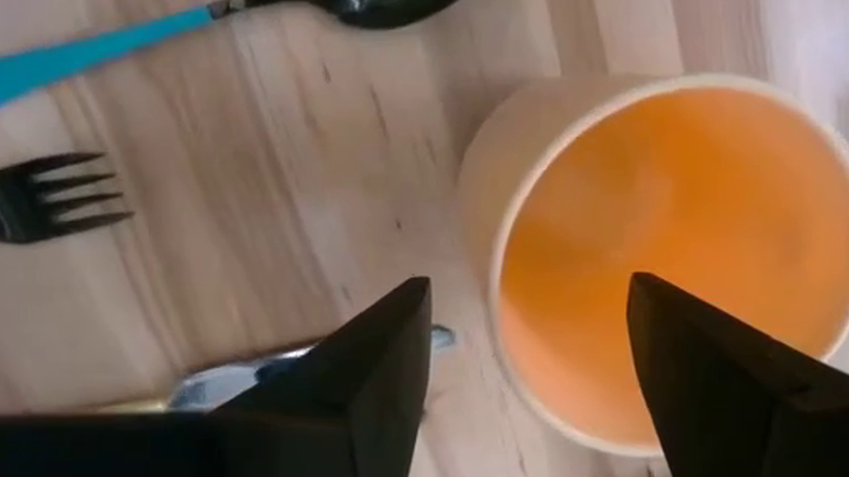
The sideways correction needed to align the end effector with the orange mug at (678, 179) is 6.0 cm right.
To bring the tool in line with the fork, nudge it left.
Projected onto the approach axis, the distance from the fingertips to the orange mug comes to 8.3 cm.
